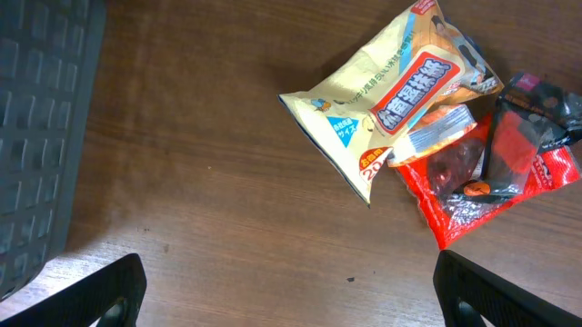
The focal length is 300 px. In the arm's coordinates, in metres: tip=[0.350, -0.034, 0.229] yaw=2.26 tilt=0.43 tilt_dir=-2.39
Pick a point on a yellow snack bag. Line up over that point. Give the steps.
Yellow snack bag: pixel (419, 69)
Where the gripper would land: (296, 187)
Error right in the picture ≈ 0.117 m
Error up in the picture ≈ 0.120 m
Picture right, in the arm's axes = (cos(yaw), sin(yaw)) = (cos(2.26), sin(2.26)) = (-0.636, 0.772)
Picture up, in the arm's axes = (-sin(yaw), cos(yaw)) = (-0.772, -0.636)
Move = error right × picture right + error up × picture up = 0.117 × (-0.636, 0.772) + 0.120 × (-0.772, -0.636) = (-0.167, 0.014) m
New position = tip + move = (0.350, -0.034) + (-0.167, 0.014) = (0.183, -0.020) m
Distance to move = √((-0.167)² + 0.014²) = 0.168 m
Lined up before moving (within 0.02 m)? 0.168 ≥ 0.02, so no
